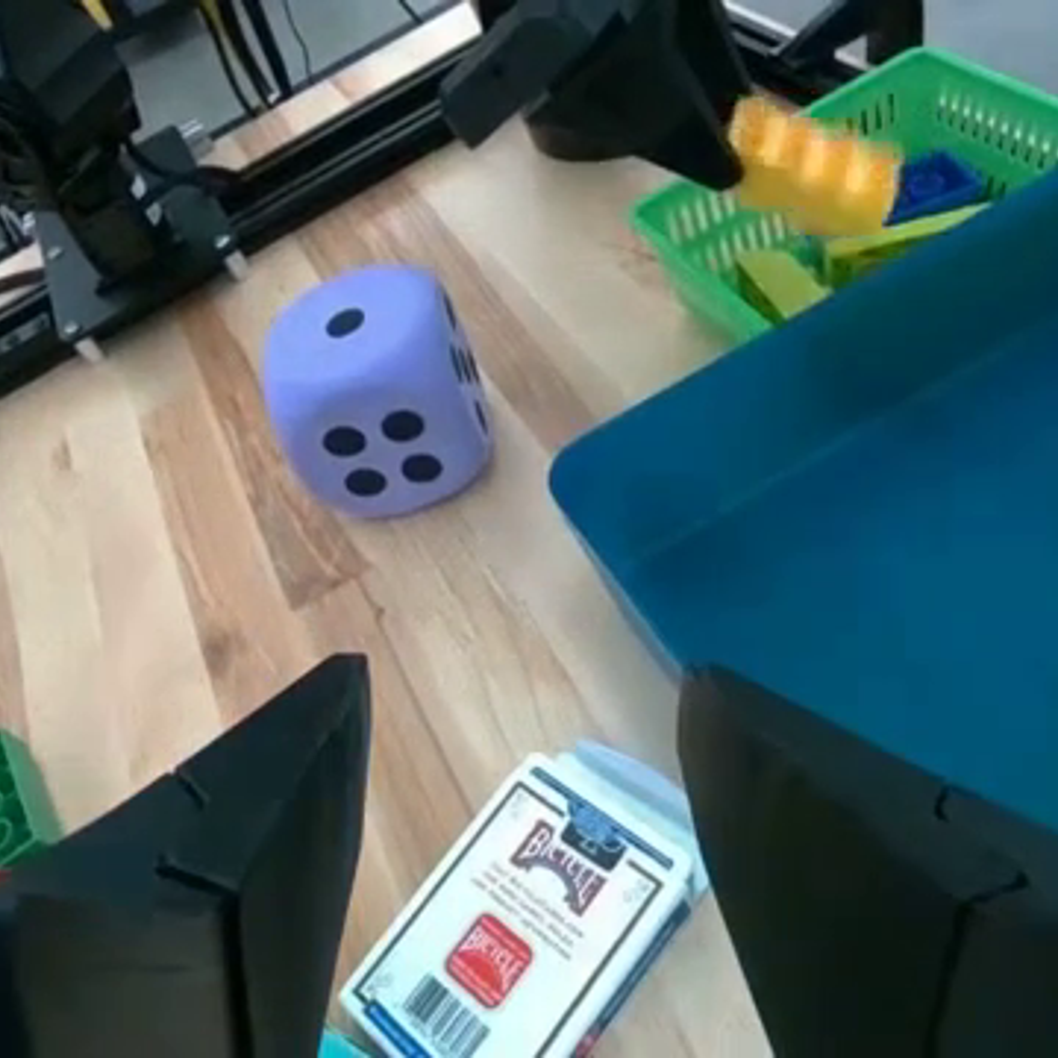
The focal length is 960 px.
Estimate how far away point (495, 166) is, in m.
0.581
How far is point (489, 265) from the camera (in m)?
0.519
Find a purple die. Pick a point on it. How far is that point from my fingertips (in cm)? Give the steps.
Where the fingertips would meet: at (527, 696), depth: about 10.9 cm
Purple die: at (371, 377), depth: about 36.9 cm
Forward = object depth - fingertip depth = 36.9 - 10.9 = 26.0 cm
Right of the fingertips: about -3.5 cm
Down from the fingertips: about -7.9 cm
Straight-line distance = sqrt(forward^2 + right^2 + down^2) = sqrt(26.0^2 + (-3.5)^2 + (-7.9)^2) = 27.4 cm
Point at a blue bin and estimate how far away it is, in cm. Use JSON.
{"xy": [985, 512], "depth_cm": 33.2}
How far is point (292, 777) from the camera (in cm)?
7.4
